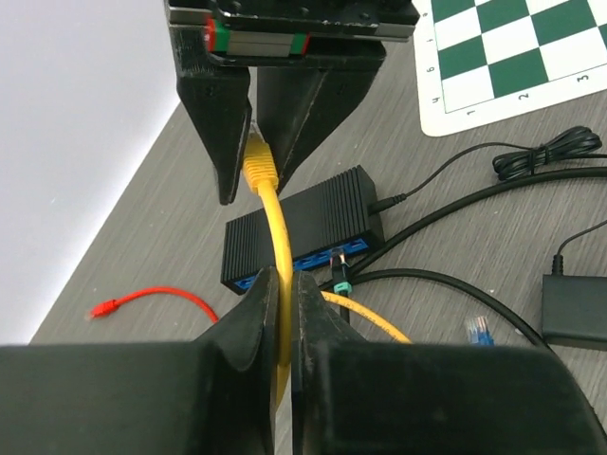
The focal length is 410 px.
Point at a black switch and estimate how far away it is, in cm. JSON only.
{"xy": [307, 224], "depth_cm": 32.9}
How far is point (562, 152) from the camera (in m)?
0.263
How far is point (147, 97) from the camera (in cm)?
58.9
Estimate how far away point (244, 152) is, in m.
0.160
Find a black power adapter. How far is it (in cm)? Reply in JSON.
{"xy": [595, 314], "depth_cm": 20.9}
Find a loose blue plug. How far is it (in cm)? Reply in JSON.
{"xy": [480, 330], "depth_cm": 24.8}
